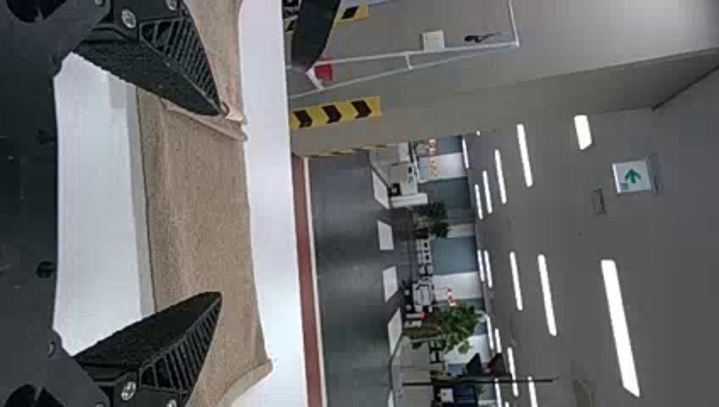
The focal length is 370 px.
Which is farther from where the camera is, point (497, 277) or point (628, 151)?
point (497, 277)

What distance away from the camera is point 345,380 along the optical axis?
351.4 centimetres

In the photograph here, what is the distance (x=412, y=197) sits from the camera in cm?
827.6

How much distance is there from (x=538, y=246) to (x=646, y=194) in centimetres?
336.0

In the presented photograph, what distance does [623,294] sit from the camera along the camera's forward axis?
3.396 metres

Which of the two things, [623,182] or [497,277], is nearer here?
[623,182]

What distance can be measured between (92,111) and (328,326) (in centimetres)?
319.6

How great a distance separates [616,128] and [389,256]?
4919 mm

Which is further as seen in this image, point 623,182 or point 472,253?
point 472,253

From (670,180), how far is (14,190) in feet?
10.897

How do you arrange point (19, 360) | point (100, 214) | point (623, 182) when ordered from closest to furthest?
point (19, 360), point (100, 214), point (623, 182)

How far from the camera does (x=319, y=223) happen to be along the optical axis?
3.388 metres

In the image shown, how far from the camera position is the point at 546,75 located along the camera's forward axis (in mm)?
2019

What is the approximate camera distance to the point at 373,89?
222.6 centimetres

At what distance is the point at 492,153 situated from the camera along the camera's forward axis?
7.756 meters

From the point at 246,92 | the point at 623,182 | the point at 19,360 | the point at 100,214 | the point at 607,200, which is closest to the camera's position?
the point at 19,360

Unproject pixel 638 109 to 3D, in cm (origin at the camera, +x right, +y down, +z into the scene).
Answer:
(211.4, -71.6, 281.9)

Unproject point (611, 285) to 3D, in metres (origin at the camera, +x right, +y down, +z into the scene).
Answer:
(2.395, 0.815, 3.549)

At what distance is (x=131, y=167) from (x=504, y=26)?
2.290 meters

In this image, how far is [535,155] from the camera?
5.639m

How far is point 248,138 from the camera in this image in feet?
1.536

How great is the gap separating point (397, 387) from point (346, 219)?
3370 mm

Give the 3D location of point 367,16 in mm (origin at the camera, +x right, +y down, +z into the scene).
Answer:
(13, -1164, 2296)
